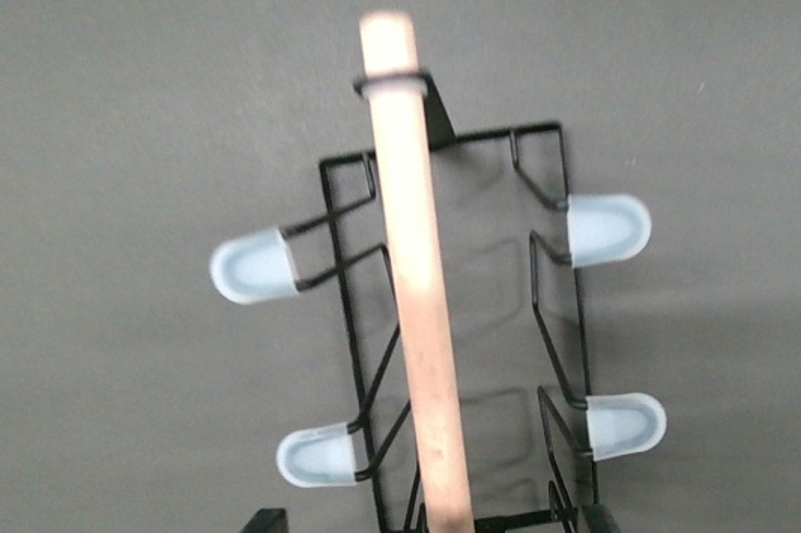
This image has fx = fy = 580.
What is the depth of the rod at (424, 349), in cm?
15.9
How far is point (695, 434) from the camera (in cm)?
34.6
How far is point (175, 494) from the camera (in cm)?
36.0
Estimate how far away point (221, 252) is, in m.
0.173
